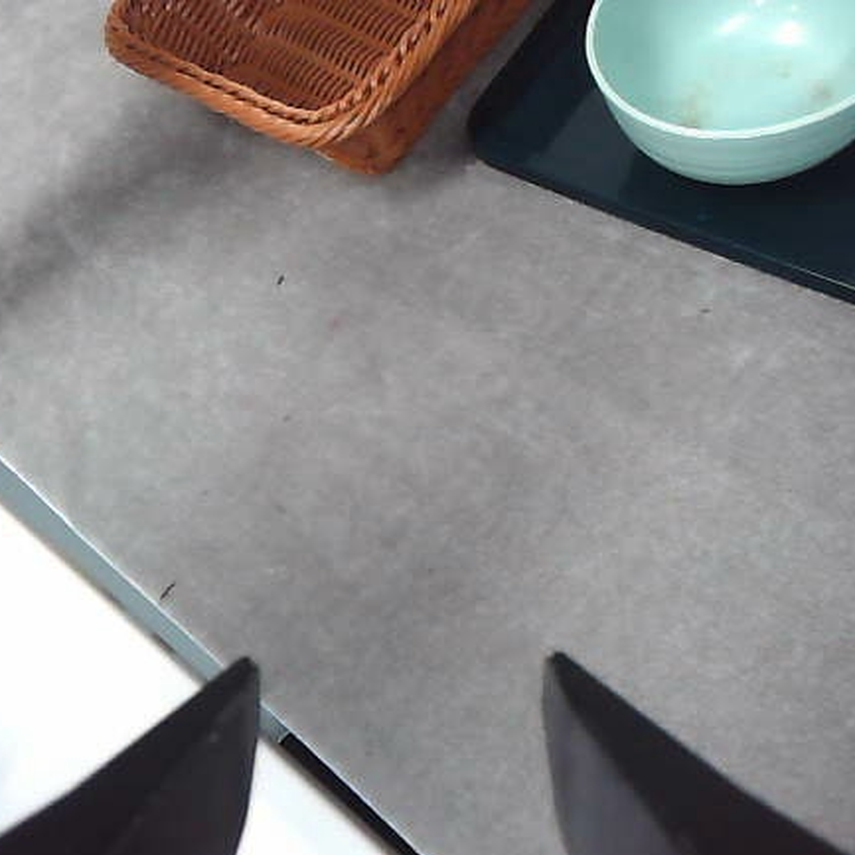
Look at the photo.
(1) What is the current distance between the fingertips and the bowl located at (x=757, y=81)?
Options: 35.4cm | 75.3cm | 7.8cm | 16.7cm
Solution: 35.4cm
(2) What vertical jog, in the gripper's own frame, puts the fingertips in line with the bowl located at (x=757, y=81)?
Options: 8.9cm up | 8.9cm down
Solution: 8.9cm up
